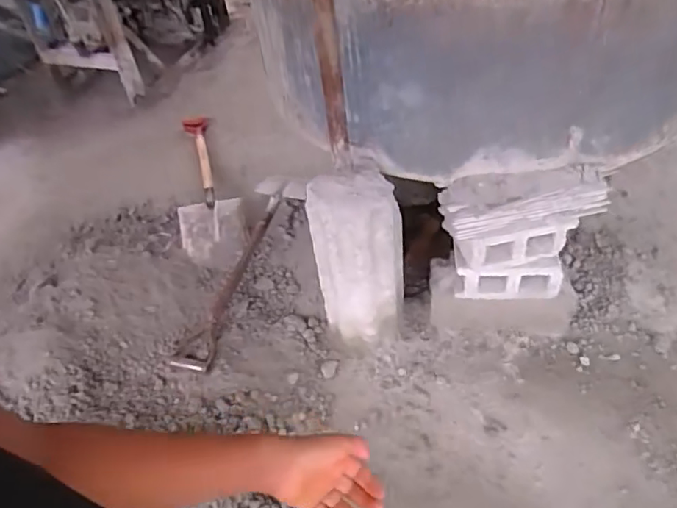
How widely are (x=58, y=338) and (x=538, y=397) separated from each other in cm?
136.0

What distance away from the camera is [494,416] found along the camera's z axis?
1450mm

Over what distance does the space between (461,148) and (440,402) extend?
0.69 metres

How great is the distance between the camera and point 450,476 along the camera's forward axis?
137.4 centimetres

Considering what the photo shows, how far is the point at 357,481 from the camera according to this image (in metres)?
0.61

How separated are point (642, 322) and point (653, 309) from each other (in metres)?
0.07

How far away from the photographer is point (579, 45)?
1.07 m

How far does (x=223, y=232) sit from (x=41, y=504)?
1.79 meters

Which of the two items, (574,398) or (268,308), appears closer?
(574,398)

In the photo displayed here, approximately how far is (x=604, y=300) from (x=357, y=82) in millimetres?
1038

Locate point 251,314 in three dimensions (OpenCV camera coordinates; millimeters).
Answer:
(-278, 193, 1775)

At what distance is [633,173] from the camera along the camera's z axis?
2062mm

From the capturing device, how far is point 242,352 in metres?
1.64

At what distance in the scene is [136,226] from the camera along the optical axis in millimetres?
2090

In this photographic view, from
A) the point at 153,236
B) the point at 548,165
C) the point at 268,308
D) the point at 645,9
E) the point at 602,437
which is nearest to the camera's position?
the point at 645,9

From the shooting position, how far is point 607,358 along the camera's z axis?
1534 millimetres

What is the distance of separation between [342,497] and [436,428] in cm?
90.6

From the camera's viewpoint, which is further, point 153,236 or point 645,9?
point 153,236

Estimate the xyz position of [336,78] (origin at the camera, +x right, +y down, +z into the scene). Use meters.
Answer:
(-0.004, -0.354, 1.109)

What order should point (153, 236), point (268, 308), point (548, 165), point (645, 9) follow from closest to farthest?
1. point (645, 9)
2. point (548, 165)
3. point (268, 308)
4. point (153, 236)

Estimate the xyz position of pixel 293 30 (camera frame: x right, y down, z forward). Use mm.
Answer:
(-106, -530, 1309)

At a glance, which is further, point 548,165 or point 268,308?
point 268,308

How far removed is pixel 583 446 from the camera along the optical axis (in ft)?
4.47
